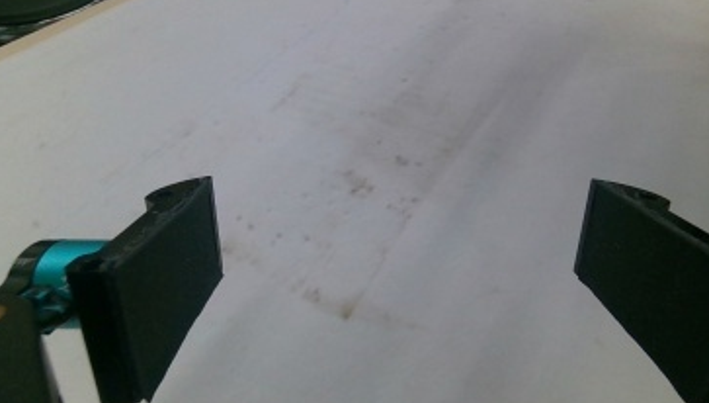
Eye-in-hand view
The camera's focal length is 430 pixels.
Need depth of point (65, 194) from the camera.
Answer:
~24 centimetres
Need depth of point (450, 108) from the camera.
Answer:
~28 centimetres
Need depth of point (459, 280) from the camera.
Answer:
~19 centimetres
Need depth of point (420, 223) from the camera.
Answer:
~21 centimetres
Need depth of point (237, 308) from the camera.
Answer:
~19 centimetres
